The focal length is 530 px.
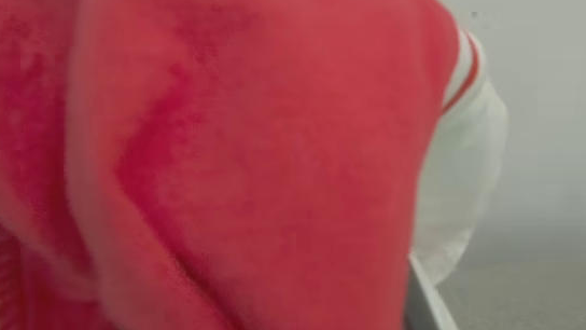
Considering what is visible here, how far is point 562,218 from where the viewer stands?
779 millimetres

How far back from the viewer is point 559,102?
0.662 metres

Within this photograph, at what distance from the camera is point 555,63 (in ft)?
2.059

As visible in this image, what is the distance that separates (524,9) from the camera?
22.68 inches

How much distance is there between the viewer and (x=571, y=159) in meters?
0.722

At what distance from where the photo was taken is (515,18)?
1.900 ft

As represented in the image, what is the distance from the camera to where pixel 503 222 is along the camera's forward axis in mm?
735
